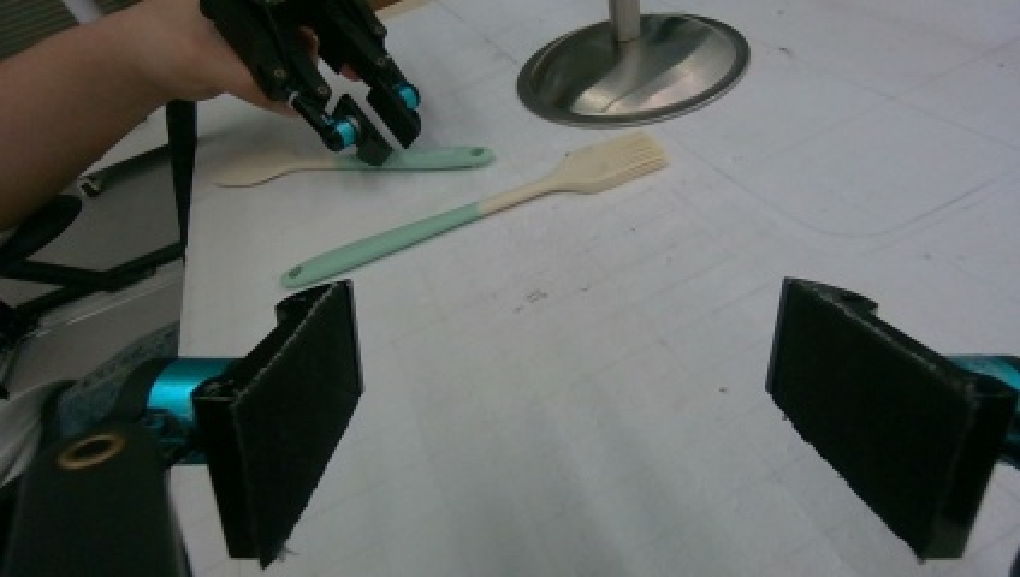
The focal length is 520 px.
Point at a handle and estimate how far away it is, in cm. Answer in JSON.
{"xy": [381, 246], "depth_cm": 26.3}
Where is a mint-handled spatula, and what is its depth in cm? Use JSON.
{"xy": [268, 164], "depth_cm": 35.9}
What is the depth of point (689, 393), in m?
0.179
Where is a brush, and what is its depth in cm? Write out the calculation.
Position in the image: (621, 159)
Edges: (301, 262), (661, 147)
Span in the image = √((661 − 301)² + (262 − 147)²) = 378 px
Real span ≈ 19.3 cm
Distance from the camera = focal length × real span ÷ span in the image = 520 × 19.3 ÷ 378 = 26.6 cm
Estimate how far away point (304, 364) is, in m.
0.077
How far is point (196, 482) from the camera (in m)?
0.197
